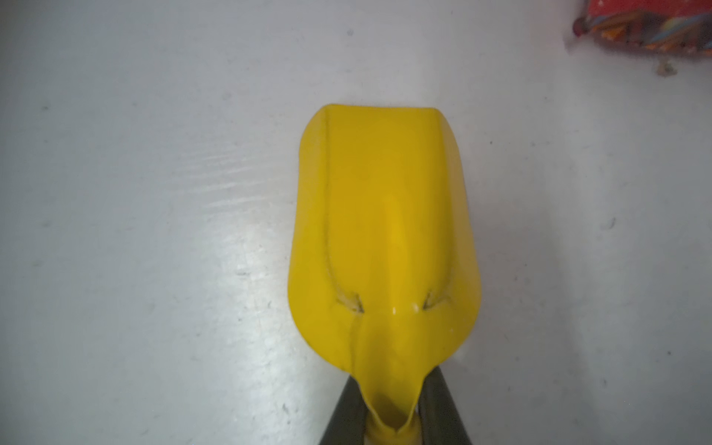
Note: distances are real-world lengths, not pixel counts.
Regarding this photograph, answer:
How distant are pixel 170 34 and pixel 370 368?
14.7cm

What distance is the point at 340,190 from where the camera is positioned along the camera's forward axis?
3.13 inches

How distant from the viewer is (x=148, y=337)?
0.096m

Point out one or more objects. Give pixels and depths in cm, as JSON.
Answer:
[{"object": "yellow spade", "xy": [385, 230], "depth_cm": 7.5}]

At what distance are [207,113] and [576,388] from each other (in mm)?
190

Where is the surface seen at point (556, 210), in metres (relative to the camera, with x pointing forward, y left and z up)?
(0.111, -0.081, 0.010)

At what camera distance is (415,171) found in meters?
0.082

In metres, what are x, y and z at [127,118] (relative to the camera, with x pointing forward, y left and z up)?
(0.102, 0.101, 0.044)

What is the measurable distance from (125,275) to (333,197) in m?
0.090

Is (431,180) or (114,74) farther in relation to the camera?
(114,74)

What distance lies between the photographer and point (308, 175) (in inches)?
3.46

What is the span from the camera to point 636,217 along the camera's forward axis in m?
0.114

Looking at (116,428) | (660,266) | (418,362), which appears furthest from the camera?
(660,266)

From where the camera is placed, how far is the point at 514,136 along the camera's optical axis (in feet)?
0.369

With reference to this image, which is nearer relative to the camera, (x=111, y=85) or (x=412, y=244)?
(x=412, y=244)

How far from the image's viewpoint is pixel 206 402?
95 millimetres

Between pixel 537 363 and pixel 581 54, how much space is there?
13.5 cm

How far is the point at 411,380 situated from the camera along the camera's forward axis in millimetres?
64
